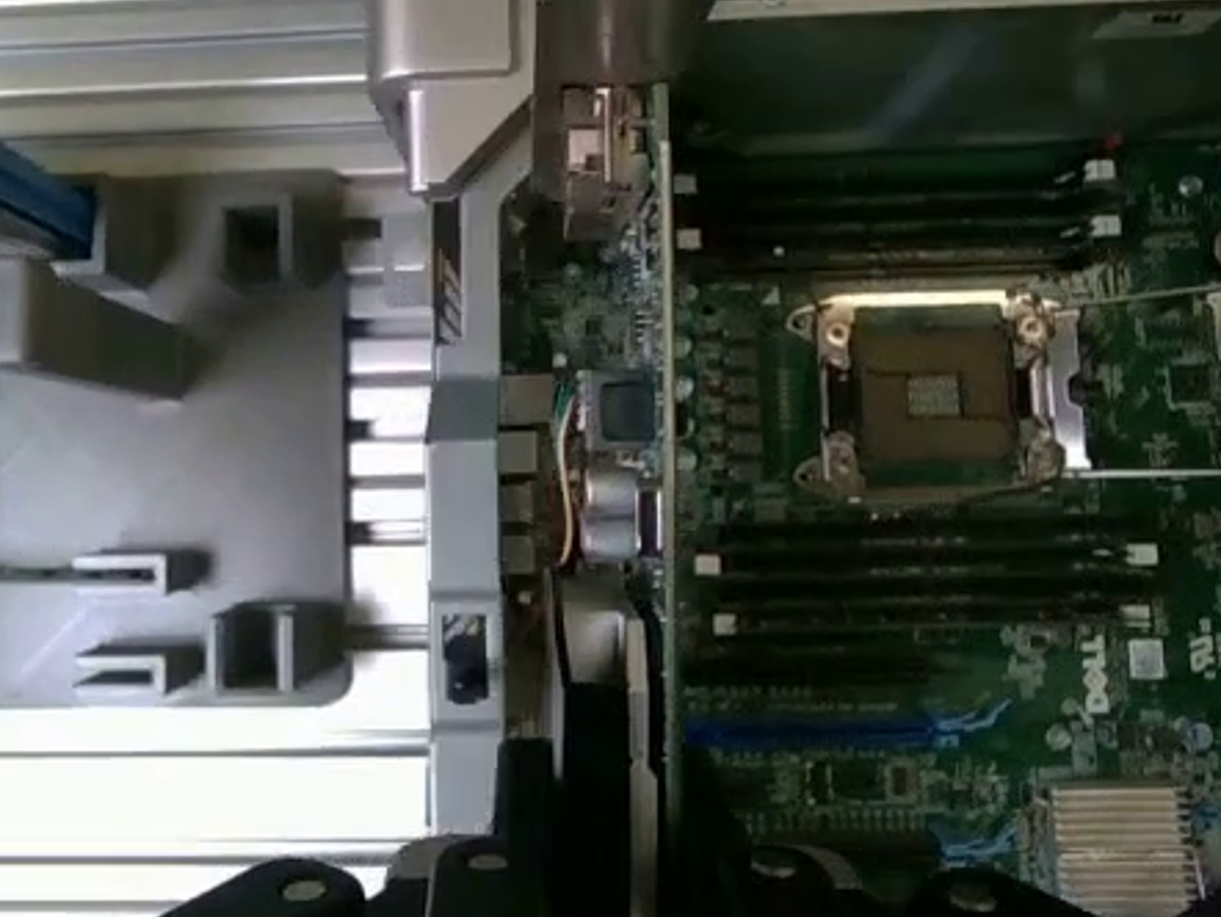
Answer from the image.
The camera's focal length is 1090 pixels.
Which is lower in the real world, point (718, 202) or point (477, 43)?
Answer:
point (718, 202)
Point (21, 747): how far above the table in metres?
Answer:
approximately 0.000 meters
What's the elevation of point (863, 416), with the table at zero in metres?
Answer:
approximately 0.023 meters
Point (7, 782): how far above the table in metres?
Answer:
approximately 0.000 meters
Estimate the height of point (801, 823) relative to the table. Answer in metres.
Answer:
approximately 0.022 meters
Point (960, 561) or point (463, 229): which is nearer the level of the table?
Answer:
point (960, 561)
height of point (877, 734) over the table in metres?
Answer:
approximately 0.030 meters
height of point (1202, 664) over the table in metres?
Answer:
approximately 0.022 meters
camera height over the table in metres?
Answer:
approximately 0.424 meters
